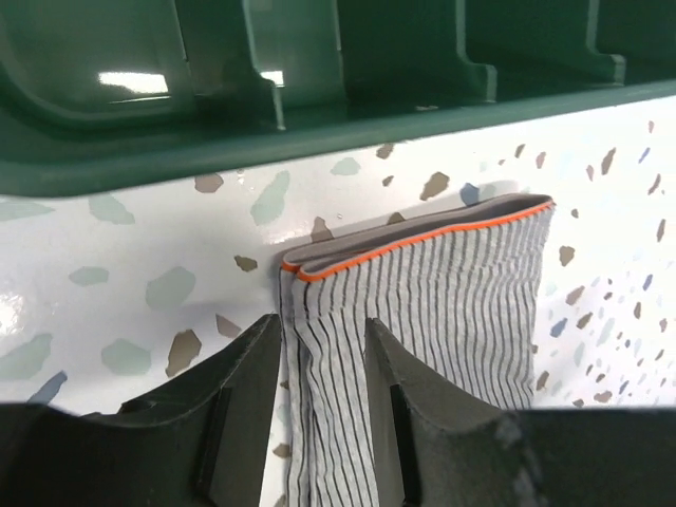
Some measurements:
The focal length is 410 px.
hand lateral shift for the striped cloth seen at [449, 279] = 2.5 inches to the right.
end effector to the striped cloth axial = 2.0 inches.
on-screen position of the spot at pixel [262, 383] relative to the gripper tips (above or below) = Below.
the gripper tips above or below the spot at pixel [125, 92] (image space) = Below.
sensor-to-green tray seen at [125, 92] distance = 5.2 inches.
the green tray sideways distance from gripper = 2.5 inches to the left.
